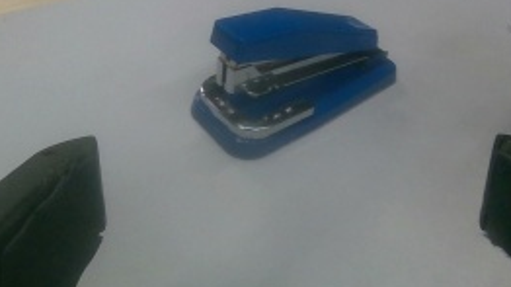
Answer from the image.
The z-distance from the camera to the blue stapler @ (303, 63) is 237 millimetres.
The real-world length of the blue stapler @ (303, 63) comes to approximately 111 millimetres.
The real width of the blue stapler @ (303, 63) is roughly 71 millimetres.
